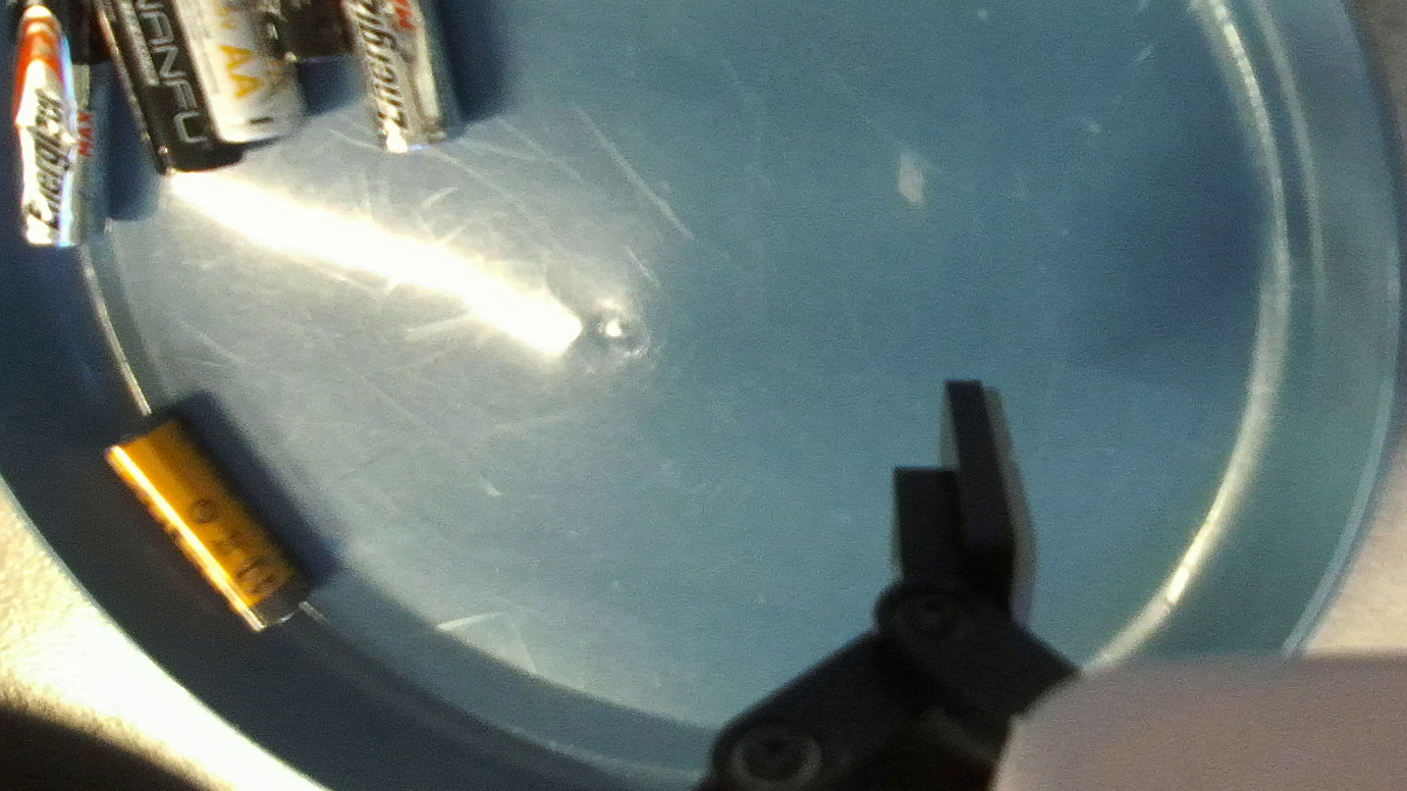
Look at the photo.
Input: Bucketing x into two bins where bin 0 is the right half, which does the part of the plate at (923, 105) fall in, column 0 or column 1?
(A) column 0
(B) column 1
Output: A
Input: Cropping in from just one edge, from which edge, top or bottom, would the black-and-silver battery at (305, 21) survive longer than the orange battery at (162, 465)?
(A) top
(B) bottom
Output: B
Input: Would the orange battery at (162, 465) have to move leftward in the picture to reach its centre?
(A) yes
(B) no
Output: B
